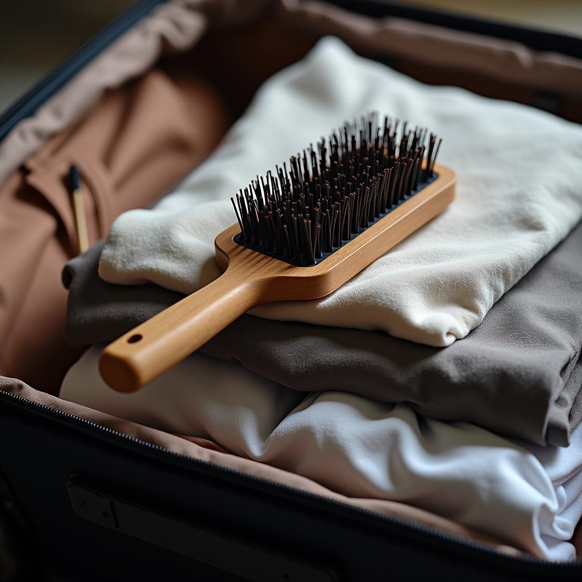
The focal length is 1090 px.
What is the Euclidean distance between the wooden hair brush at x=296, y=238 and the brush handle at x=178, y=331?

0.087 m

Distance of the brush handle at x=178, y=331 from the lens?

0.504 m

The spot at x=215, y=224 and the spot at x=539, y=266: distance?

0.181 m

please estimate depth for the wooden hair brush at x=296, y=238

0.553 m

